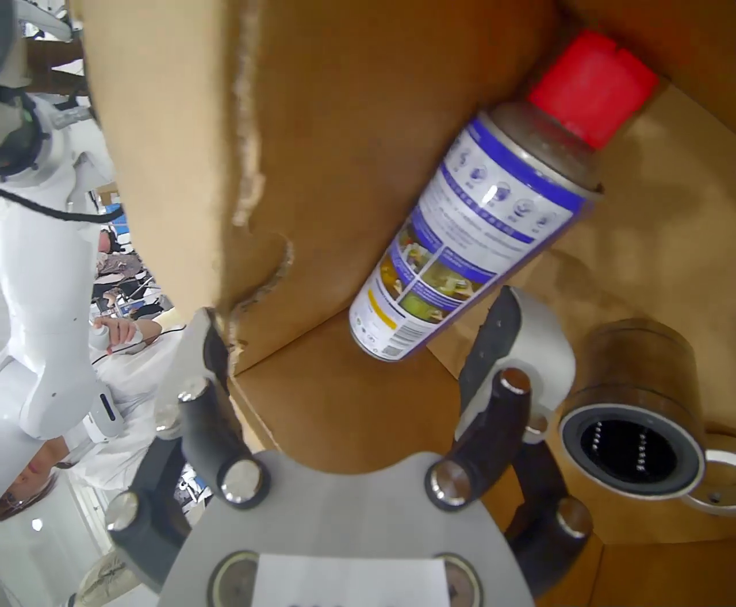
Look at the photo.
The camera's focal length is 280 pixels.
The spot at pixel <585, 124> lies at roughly 9.3 cm from the camera.
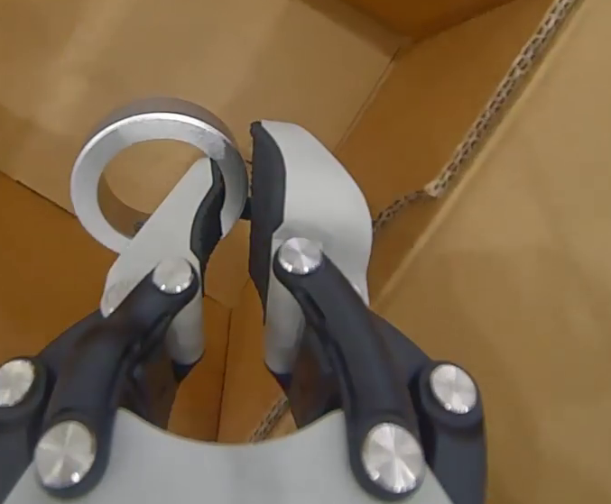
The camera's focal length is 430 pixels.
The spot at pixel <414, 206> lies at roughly 15.7 cm from the camera.
